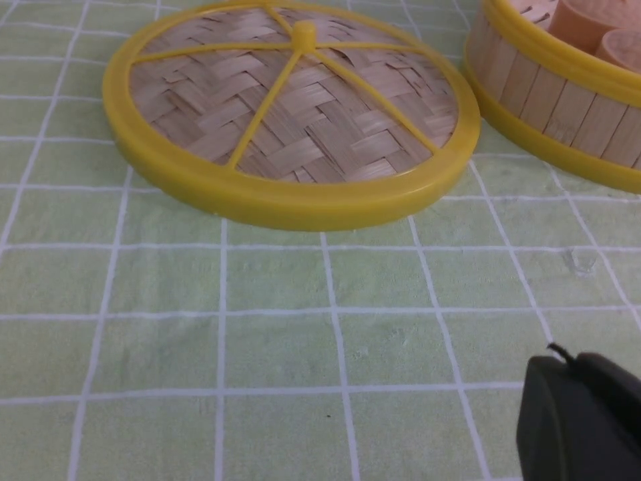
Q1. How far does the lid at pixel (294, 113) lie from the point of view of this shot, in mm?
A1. 320 millimeters.

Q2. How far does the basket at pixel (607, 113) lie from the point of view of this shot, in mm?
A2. 337 millimeters.

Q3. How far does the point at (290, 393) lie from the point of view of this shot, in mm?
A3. 236 millimeters.

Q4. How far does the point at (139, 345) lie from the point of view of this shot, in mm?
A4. 242 millimeters.

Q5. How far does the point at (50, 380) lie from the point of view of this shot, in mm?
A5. 227 millimeters.

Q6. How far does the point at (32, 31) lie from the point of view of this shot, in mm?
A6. 395 millimeters.

